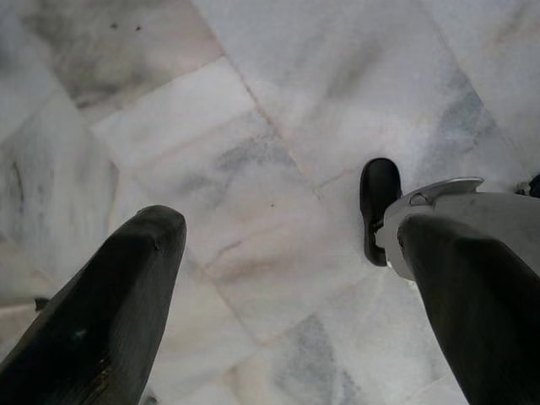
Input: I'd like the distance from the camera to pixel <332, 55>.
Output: about 23.7 inches
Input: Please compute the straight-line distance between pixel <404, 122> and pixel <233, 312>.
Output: about 19.1 inches
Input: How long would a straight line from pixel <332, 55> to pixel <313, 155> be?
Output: about 7.0 inches
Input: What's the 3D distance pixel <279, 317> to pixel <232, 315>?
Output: about 3.8 inches
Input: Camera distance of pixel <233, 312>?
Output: about 27.1 inches
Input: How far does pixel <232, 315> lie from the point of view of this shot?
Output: about 27.1 inches
